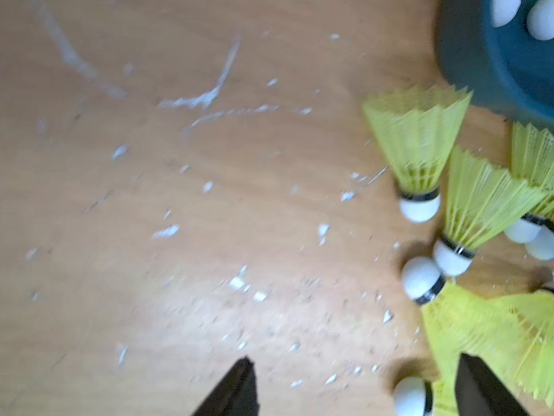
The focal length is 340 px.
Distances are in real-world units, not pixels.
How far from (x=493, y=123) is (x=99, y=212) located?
261 mm

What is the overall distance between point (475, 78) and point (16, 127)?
0.789ft

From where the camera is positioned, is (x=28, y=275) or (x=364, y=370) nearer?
(x=28, y=275)

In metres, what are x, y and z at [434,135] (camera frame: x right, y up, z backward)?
(0.090, 0.039, -0.177)

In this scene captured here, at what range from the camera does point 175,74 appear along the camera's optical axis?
0.196 meters

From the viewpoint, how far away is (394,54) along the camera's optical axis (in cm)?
20.7

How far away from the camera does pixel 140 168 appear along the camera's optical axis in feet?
0.662

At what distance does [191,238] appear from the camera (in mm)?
212

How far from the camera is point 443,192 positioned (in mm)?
225

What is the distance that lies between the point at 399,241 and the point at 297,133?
0.101 m

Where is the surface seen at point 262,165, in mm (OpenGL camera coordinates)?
(-6, 24, -209)

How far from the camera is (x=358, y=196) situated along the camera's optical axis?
0.220 m

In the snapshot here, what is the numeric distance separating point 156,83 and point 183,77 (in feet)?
0.045

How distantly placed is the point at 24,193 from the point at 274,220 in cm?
12.4

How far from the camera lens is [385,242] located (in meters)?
0.229

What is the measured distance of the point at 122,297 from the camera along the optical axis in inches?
8.37

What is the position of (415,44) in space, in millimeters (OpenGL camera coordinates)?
(93, 104, -208)

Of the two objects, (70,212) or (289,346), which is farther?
(289,346)

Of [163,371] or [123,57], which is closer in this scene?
[123,57]

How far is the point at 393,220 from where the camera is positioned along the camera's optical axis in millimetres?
226

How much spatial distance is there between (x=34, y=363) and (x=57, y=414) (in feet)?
0.098
